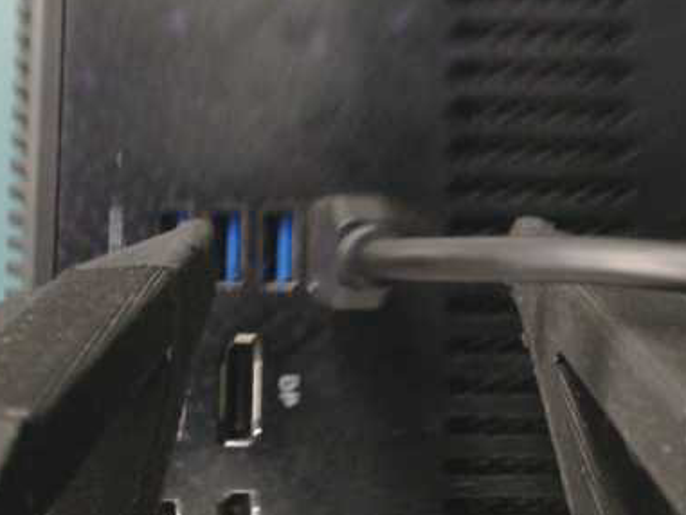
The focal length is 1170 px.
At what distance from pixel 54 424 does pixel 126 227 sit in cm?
9.4

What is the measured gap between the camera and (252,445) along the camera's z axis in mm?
181

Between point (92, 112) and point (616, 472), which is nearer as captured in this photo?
point (616, 472)

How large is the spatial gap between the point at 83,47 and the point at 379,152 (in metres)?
0.048

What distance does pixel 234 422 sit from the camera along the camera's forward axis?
0.181 metres

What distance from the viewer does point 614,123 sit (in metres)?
0.185

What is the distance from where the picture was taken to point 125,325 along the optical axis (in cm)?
11.0

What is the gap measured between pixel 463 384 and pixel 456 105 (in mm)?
44

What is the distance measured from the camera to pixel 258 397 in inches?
7.13

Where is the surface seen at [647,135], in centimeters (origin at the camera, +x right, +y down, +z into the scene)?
(4.9, -1.9, 18.5)

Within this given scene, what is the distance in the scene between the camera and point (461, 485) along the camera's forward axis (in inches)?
7.17

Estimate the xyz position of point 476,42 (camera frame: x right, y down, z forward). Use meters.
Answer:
(0.021, -0.034, 0.184)

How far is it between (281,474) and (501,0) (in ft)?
0.269

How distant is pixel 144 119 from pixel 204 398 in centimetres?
4.4

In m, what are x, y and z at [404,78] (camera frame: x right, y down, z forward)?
(0.010, -0.028, 0.183)

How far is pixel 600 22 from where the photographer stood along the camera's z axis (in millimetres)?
186

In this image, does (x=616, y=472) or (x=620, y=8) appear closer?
(x=616, y=472)

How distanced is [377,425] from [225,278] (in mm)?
33

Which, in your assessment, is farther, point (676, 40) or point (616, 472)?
point (676, 40)

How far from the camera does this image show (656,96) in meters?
0.186

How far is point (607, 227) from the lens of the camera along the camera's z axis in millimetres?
185
